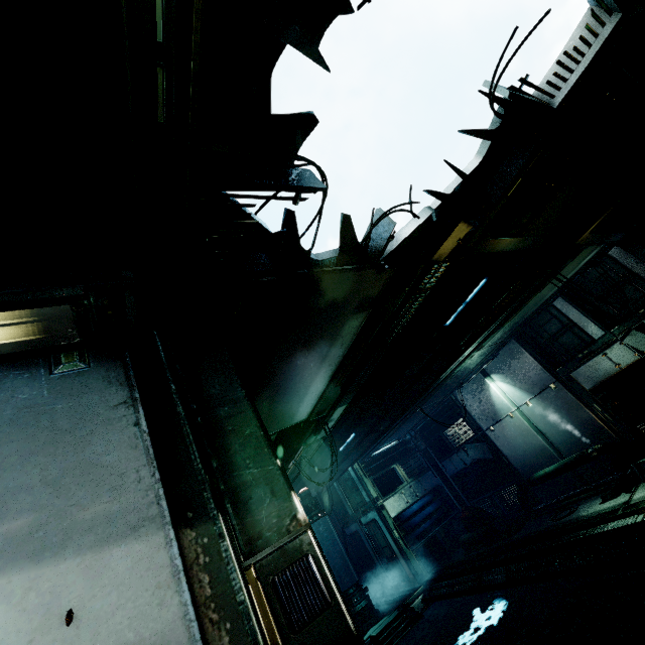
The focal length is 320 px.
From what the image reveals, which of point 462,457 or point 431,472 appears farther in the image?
point 431,472

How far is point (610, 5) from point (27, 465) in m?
4.48

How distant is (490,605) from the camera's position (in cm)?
806

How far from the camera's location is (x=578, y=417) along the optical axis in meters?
9.42

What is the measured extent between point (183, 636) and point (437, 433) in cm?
1463

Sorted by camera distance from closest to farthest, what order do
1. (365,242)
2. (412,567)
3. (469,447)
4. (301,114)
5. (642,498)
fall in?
(301,114) → (365,242) → (642,498) → (412,567) → (469,447)

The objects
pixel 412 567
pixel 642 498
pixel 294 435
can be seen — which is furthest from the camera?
pixel 412 567

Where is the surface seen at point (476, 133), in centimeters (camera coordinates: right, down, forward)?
(135, -166, 283)

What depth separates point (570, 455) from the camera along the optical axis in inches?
384

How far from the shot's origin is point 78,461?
125cm

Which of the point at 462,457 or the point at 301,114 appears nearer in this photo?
the point at 301,114

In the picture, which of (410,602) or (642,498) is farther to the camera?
(410,602)

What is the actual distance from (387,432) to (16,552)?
460 inches

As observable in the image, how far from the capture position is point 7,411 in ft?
4.20

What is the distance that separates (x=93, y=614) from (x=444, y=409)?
1388cm

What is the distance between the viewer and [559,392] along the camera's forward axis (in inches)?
383

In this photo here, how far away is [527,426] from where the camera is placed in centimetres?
1066

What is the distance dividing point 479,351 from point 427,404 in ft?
11.0

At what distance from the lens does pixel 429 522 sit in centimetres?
1260

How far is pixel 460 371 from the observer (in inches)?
399

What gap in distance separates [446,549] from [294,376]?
1212cm

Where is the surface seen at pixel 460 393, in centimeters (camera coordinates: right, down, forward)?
(535, 276, 1253)

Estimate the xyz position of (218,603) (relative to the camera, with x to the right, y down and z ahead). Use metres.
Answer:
(-0.36, 0.96, 1.10)
